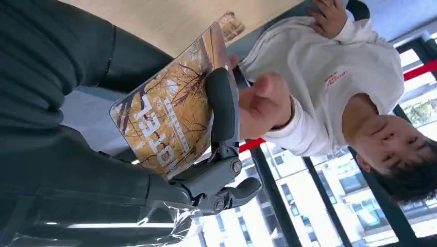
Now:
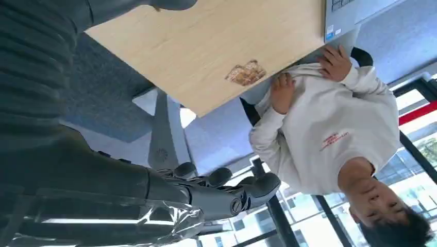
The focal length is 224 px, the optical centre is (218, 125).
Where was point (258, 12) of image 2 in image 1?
out of view
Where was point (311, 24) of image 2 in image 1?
out of view
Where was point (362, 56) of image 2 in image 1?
[358, 11]
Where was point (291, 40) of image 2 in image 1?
out of view
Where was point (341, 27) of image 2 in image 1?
out of view
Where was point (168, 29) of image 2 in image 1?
out of view
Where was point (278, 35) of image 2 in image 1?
out of view
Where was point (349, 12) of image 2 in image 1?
out of view
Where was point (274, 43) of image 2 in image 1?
out of view
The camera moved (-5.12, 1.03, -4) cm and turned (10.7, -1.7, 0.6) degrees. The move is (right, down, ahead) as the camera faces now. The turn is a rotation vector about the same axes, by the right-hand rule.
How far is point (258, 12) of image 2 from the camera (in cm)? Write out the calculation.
In image 1: out of view, so can't triangulate
Estimated depth ~ 45.8 cm
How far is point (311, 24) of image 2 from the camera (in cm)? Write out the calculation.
In image 1: out of view, so can't triangulate
Estimated depth ~ 54.0 cm
